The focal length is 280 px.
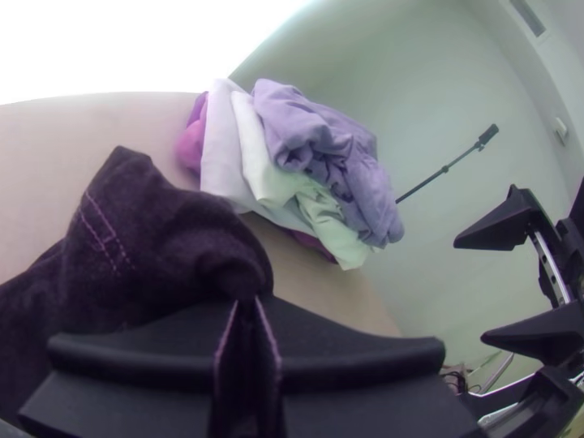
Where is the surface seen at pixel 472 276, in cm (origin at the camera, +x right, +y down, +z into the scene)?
(95.6, 28.3, 121.8)

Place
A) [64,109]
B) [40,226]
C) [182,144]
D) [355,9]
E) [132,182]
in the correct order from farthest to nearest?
[355,9] → [182,144] → [64,109] → [40,226] → [132,182]

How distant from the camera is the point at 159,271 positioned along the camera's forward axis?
9.5cm

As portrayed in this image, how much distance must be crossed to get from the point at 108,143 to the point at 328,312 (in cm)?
34.7

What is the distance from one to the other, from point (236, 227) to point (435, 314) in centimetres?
154.3

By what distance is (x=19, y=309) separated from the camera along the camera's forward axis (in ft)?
0.312

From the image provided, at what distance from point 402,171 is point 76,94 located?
1409mm

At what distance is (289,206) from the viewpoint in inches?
13.07

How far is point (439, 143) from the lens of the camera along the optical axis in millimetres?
1250

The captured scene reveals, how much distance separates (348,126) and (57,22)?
50.6cm

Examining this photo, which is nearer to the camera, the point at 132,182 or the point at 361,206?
the point at 132,182

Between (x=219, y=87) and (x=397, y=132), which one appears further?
(x=397, y=132)

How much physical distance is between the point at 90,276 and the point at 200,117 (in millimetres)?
263

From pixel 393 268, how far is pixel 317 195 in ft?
3.979

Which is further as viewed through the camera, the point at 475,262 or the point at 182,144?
the point at 475,262

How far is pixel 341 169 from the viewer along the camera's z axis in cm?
31.6

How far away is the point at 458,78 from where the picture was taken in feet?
3.730

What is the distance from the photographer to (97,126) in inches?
8.83

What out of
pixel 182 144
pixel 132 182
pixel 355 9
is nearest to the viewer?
pixel 132 182

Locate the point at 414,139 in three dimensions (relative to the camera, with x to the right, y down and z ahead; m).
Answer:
(0.641, -0.401, 1.310)

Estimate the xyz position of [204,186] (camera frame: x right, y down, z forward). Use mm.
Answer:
(-87, -33, 272)

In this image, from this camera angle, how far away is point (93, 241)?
0.296 ft

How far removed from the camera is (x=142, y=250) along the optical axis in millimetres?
95
